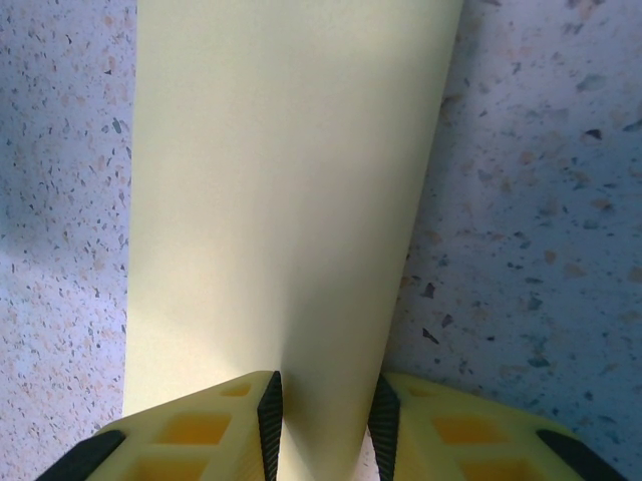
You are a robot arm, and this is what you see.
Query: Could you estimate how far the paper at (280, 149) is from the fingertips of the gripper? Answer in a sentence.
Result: The paper at (280, 149) is located 5.8 cm from the end effector's fingertips.
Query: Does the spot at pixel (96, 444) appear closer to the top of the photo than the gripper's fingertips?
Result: No.
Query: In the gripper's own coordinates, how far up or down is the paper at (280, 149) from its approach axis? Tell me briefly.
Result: It's 5.1 cm up in the gripper's frame.
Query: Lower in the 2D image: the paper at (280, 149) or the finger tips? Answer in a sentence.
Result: In the 2D image, the finger tips appear lower than the paper at (280, 149).
